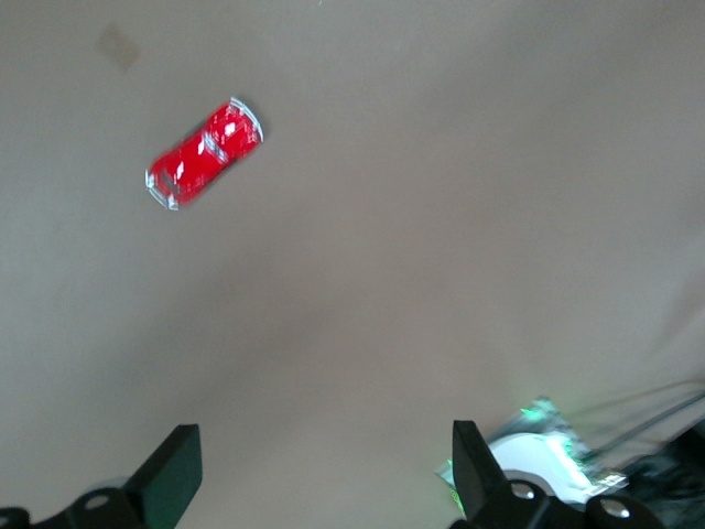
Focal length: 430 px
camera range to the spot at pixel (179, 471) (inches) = 5
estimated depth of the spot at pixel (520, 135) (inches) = 18
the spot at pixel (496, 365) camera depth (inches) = 22
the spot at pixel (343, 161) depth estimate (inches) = 17
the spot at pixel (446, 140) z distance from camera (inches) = 17
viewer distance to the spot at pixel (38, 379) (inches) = 18
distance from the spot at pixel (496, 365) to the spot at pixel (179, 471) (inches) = 20
